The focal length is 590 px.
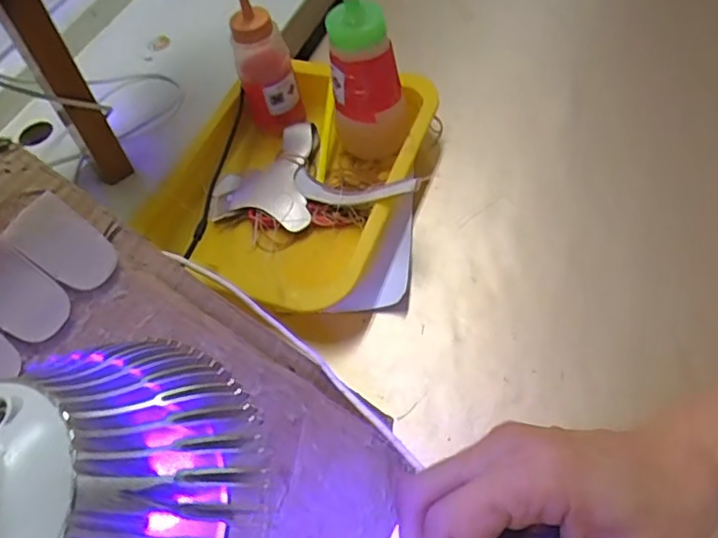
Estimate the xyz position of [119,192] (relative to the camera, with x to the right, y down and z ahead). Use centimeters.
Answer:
(-21.1, -6.7, 51.9)

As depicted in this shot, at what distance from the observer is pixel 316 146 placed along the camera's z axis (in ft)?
1.761

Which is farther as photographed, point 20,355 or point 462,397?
point 462,397

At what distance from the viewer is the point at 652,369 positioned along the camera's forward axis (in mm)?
384

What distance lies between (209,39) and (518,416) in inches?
21.59

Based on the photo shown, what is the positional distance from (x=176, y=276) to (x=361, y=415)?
13.9cm

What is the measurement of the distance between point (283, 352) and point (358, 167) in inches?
8.81

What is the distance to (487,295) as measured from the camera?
1.445 feet

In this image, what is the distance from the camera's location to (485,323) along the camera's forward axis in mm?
429

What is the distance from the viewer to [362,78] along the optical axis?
0.459 m

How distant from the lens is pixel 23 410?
11.4 cm

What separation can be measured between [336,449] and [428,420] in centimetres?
7.2

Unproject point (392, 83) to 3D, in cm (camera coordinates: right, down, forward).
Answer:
(2.8, -15.1, 48.1)

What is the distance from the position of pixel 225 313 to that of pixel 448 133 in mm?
295

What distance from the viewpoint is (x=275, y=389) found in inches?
13.67

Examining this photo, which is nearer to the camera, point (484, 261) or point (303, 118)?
point (484, 261)

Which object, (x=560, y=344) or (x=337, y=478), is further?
(x=560, y=344)

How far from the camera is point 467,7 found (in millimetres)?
668

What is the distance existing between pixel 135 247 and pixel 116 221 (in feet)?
0.059

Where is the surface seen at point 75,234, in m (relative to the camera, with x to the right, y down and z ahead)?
(-0.146, -0.018, 0.305)

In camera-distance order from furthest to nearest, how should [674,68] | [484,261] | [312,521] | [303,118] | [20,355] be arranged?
[674,68] > [303,118] > [484,261] > [312,521] > [20,355]

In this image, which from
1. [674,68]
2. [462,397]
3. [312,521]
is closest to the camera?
[312,521]

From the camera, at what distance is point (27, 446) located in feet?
0.358
